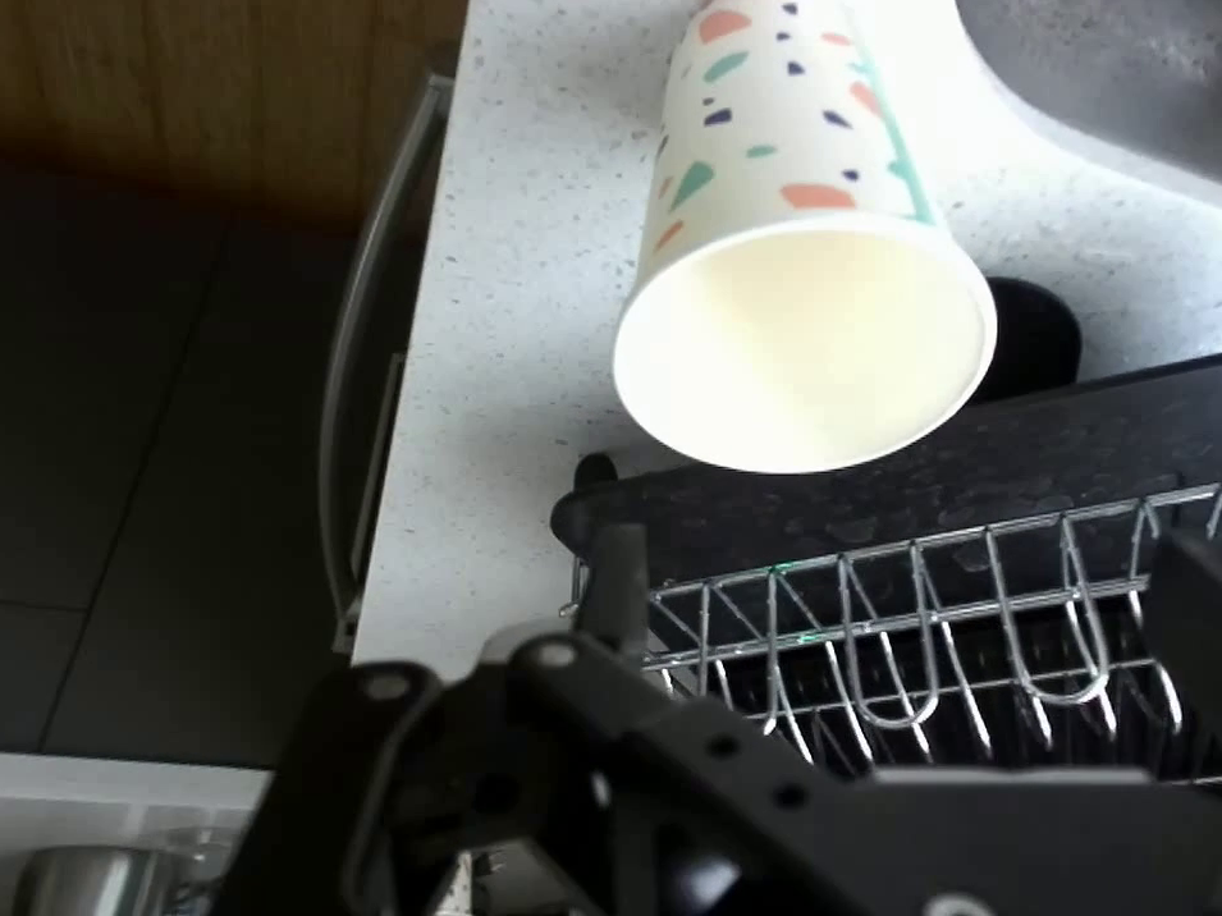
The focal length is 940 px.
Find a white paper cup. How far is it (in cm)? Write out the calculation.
Pixel: (805, 338)
Edges: (779, 473), (863, 47)
Size in the image = √((863 − 779)² + (473 − 47)²) = 434 px
Actual size ≈ 10.9 cm
Depth = focal length × actual size / size in the image = 940 × 10.9 / 434 = 23.6 cm
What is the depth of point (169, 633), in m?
0.964
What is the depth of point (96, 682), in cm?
91.6
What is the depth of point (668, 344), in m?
0.222
